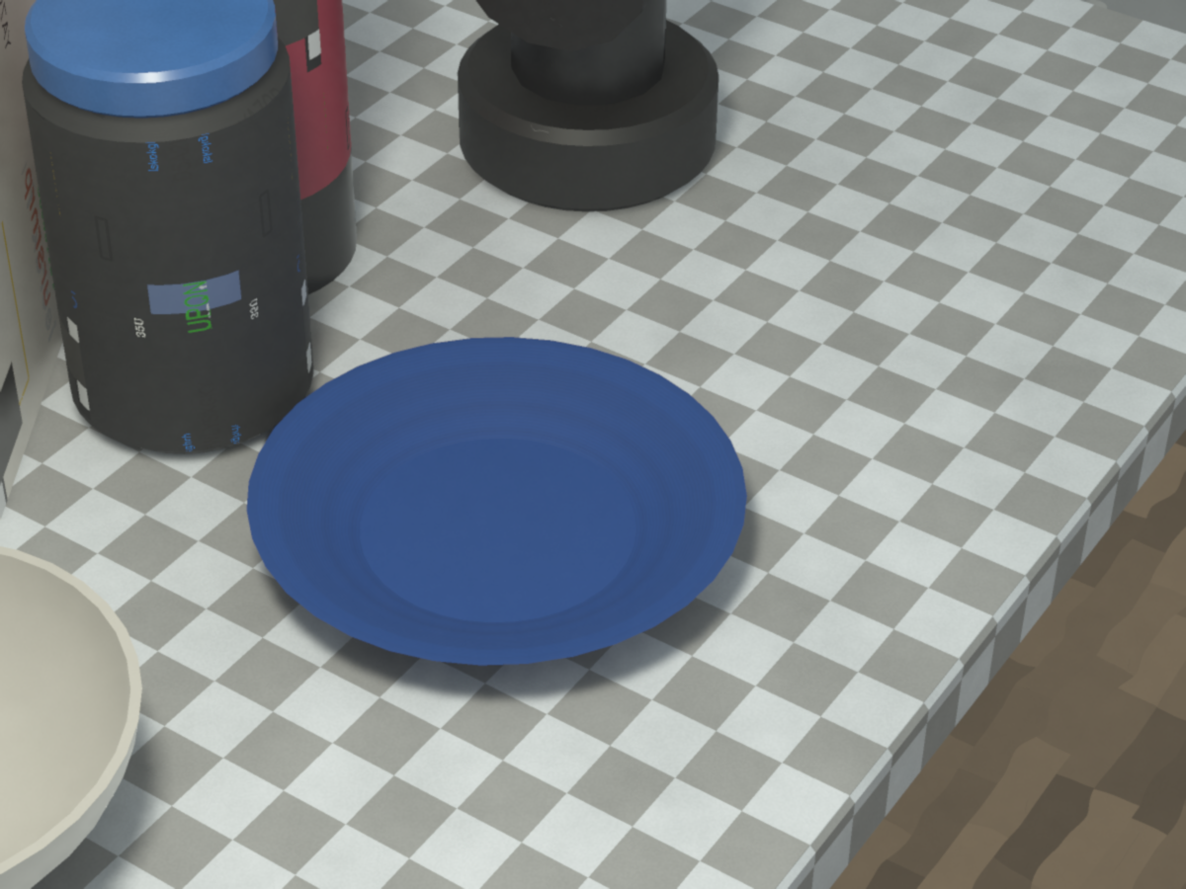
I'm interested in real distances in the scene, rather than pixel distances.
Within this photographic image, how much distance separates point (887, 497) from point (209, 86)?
24.7 centimetres

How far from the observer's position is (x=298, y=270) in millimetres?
795

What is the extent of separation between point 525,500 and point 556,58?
0.19 meters

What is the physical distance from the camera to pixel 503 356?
0.82m

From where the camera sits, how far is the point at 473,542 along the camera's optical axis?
773 mm

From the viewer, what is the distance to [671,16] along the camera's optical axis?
102.4cm

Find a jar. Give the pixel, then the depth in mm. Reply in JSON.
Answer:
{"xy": [171, 215], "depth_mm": 744}

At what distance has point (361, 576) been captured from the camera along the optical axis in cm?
75.7

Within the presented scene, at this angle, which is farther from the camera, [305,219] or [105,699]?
[305,219]

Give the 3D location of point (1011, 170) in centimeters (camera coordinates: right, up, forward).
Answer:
(15.6, 10.2, 94.0)

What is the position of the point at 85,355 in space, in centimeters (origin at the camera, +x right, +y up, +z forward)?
(-15.9, 2.8, 79.0)

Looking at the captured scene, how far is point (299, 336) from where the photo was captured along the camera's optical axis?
807 millimetres

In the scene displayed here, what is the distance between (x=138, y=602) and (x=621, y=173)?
0.25 metres

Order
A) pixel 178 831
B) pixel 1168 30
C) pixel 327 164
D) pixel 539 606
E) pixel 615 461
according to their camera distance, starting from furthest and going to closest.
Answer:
pixel 1168 30
pixel 327 164
pixel 615 461
pixel 539 606
pixel 178 831

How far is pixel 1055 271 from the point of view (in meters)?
0.89

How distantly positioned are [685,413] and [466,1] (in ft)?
0.98

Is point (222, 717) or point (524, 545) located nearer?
point (222, 717)

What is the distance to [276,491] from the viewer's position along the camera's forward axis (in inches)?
30.35
